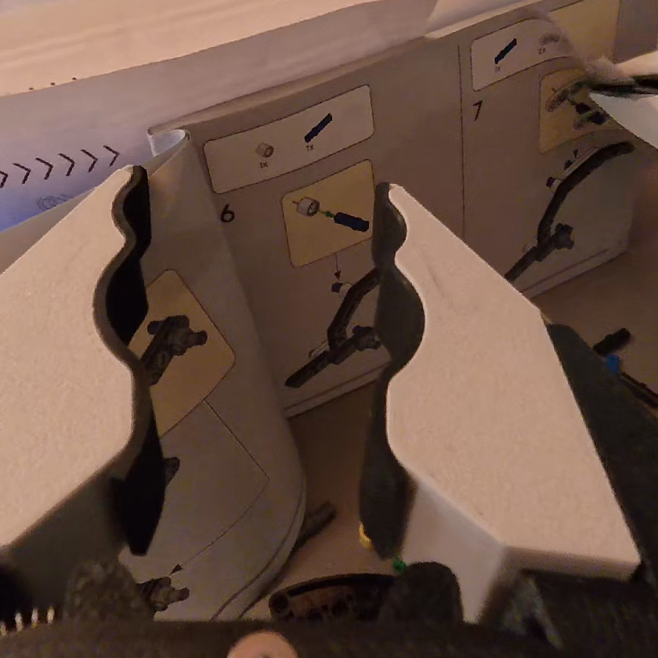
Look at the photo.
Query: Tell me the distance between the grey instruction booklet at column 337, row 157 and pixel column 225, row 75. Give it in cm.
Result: 4.3 centimeters
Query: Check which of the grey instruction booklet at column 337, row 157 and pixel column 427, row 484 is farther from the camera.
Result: the grey instruction booklet at column 337, row 157
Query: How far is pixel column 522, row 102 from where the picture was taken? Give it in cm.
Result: 21.1 centimeters
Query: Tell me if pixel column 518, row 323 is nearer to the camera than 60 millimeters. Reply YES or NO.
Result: NO
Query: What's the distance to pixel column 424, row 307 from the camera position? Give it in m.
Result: 0.098 meters
